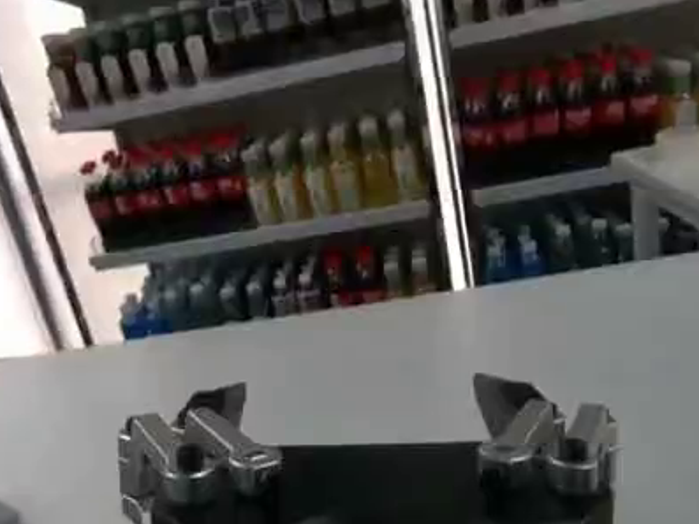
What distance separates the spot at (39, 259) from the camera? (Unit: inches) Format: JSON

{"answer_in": 88.5}

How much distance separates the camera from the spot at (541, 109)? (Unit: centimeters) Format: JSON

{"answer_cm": 130.6}

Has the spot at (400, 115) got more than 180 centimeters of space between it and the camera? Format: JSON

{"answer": false}

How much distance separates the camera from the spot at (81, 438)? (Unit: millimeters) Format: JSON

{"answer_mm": 504}

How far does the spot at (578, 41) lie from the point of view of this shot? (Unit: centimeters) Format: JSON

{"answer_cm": 151.5}

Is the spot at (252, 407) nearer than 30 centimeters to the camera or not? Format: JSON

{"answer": false}

